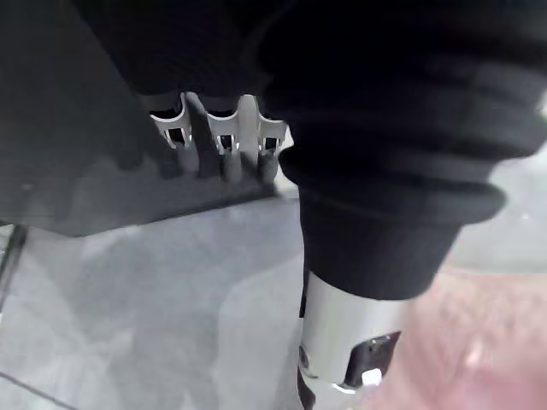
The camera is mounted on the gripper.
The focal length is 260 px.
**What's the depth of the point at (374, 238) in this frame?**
roughly 6.1 centimeters

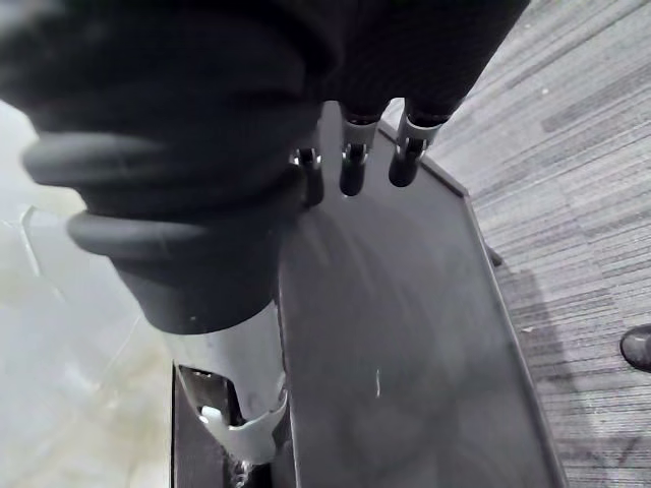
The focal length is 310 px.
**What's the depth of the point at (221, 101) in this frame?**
roughly 4.4 centimeters

